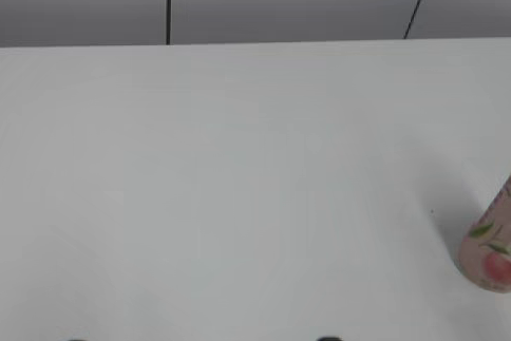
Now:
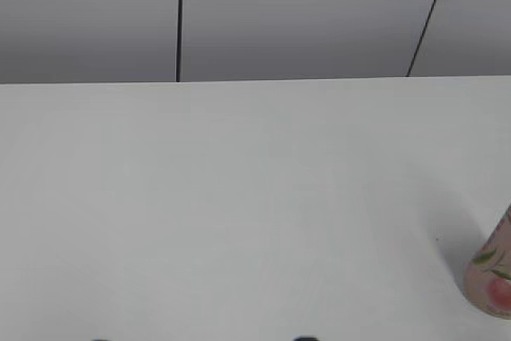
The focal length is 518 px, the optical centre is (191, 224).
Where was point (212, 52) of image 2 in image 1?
[204, 13]
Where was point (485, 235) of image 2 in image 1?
[482, 209]
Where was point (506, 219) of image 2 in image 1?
[504, 191]
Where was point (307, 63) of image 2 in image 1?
[303, 25]
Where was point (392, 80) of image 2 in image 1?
[390, 44]
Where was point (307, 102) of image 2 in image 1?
[303, 67]
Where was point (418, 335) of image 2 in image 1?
[412, 310]
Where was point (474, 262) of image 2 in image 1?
[470, 236]
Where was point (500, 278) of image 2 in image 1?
[497, 252]
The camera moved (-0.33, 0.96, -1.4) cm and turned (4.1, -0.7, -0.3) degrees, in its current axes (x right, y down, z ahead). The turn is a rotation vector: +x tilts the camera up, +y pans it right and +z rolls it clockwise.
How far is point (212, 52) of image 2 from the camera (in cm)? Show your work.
In image 1: (204, 13)
Lens distortion: small
With the camera's turn undone = (204, 13) rotated by (-4.1, 0.7, 0.3) degrees = (211, 55)
Disparity in y = 55 - 52 = 3 px, too small to triangulate
Estimated depth ≈ 77.5 cm
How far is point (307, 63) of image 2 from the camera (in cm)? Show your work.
In image 1: (303, 25)
Lens distortion: small
With the camera's turn undone = (303, 25) rotated by (-4.1, 0.7, 0.3) degrees = (308, 67)
Disparity in y = 67 - 63 = 4 px, too small to triangulate
Estimated depth ≈ 80.0 cm
